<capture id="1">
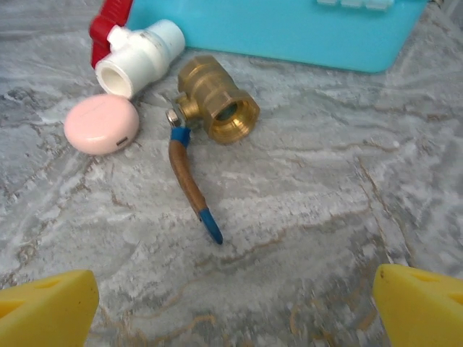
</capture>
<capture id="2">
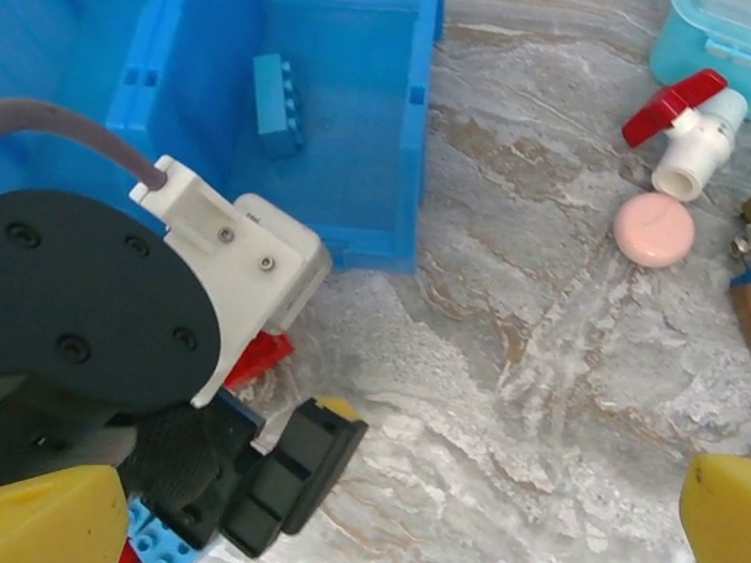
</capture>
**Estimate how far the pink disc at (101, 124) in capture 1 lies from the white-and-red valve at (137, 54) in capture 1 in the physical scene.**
0.06 metres

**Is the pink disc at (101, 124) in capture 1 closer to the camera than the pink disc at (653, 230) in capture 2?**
Yes

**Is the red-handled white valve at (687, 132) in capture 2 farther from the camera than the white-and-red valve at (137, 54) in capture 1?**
Yes

